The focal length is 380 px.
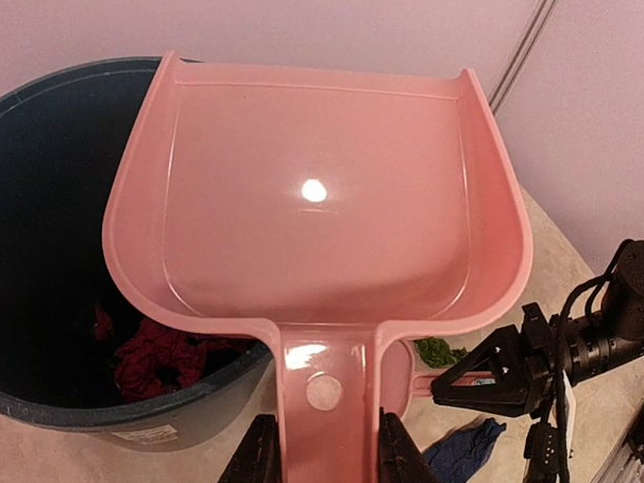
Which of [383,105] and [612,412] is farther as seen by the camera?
[612,412]

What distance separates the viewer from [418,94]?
155mm

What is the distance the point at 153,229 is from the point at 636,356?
37.2 centimetres

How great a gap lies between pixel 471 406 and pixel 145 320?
0.31 m

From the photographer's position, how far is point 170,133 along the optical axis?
14.2 cm

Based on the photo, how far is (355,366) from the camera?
85mm

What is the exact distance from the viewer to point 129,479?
0.28 m

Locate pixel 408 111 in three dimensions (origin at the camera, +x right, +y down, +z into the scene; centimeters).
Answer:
(3.7, -5.6, 15.3)

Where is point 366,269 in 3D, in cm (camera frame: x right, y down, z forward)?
(1.6, 1.0, 13.5)

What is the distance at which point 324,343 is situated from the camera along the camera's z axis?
0.09m

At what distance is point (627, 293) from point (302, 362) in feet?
0.85

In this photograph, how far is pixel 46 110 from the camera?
0.20m

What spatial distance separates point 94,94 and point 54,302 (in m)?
0.20

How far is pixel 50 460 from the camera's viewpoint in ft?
0.86

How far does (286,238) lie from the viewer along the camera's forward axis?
13.6 cm

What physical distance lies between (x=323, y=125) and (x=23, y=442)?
1.356 feet

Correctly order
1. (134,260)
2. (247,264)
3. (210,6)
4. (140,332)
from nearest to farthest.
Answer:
(134,260), (247,264), (140,332), (210,6)

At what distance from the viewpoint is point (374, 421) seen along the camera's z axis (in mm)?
79

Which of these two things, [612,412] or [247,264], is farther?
[612,412]

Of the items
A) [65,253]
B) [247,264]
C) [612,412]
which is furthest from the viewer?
[612,412]

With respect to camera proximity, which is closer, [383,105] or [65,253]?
[383,105]

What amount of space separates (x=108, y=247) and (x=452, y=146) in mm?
135

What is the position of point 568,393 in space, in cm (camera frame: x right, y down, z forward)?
(18.7, 11.4, 22.6)
